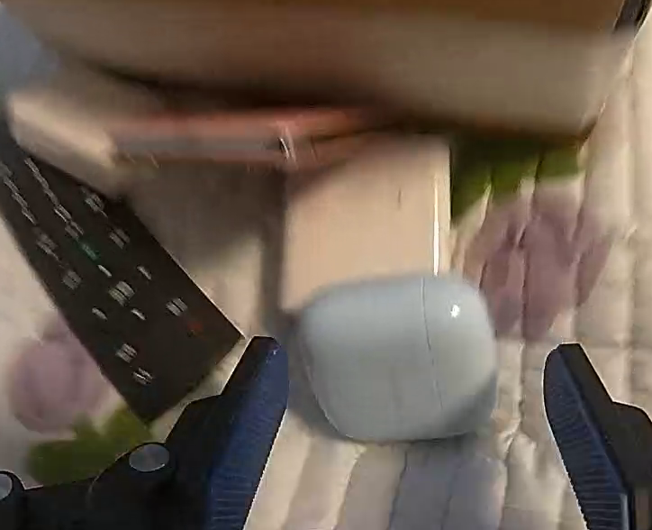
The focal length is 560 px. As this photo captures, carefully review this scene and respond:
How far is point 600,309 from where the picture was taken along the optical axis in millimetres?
134

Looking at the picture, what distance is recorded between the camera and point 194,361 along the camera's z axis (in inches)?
6.52

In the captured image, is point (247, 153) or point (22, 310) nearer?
point (247, 153)

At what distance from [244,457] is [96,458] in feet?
0.308

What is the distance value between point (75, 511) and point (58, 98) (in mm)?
154

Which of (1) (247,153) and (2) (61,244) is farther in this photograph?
(2) (61,244)

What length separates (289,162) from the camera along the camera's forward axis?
0.394ft

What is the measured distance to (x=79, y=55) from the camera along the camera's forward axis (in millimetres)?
185

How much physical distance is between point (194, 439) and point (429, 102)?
107 mm

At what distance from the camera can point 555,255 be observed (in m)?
0.147

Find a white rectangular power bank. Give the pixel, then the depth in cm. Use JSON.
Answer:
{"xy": [365, 224], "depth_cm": 15.4}

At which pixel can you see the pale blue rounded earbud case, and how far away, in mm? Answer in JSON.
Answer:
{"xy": [396, 360], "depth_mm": 127}

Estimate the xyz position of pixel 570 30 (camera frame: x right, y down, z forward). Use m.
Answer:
(0.052, -0.051, 0.105)

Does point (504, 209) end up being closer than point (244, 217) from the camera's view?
Yes

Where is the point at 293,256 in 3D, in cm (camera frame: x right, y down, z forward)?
(-0.9, -0.2, 15.6)

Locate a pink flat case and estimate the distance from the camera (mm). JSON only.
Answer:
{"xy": [239, 143], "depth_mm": 123}

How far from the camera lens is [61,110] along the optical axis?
0.178 m

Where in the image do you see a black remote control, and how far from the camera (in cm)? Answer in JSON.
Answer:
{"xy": [104, 269], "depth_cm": 17.7}

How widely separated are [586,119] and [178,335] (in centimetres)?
13.8

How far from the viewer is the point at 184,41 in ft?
0.497

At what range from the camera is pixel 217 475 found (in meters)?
0.081
